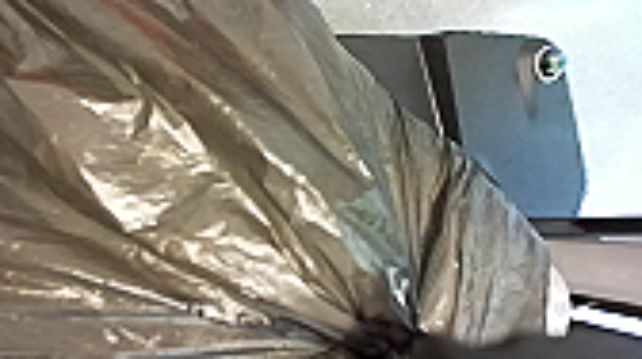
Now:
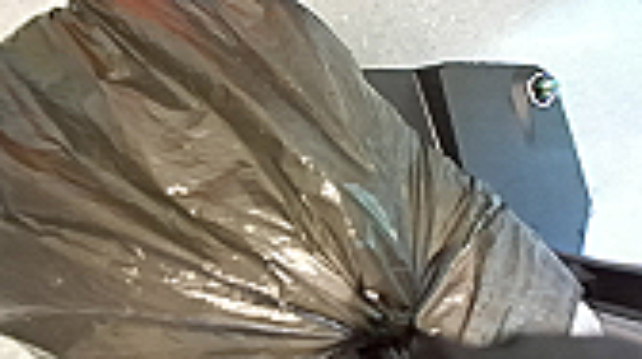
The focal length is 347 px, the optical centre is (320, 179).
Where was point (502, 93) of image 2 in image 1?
[508, 66]
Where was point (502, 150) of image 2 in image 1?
[503, 126]
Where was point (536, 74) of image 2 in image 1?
[544, 47]
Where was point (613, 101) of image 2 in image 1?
[615, 79]
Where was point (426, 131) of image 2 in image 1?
[425, 100]
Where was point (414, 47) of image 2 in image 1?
[418, 13]
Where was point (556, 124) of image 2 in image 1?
[559, 100]
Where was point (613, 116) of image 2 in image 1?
[613, 95]
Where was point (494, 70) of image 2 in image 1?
[502, 40]
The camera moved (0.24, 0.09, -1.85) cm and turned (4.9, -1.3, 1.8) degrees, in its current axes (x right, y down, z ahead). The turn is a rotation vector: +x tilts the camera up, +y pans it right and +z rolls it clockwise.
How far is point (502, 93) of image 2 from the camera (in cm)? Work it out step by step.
In image 1: (508, 66)
Lens distortion: small
Without the rotation = (508, 66) rotated by (-4.9, 1.3, -1.8) degrees = (510, 91)
Shift in x = 510 - 502 = 8 px, too small to triangulate
Depth ≈ 55.8 cm
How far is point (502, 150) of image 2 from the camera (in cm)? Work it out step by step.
In image 1: (503, 126)
Lens distortion: small
Without the rotation = (503, 126) rotated by (-4.9, 1.3, -1.8) degrees = (510, 150)
Shift in x = 510 - 502 = 8 px, too small to triangulate
Depth ≈ 53.8 cm
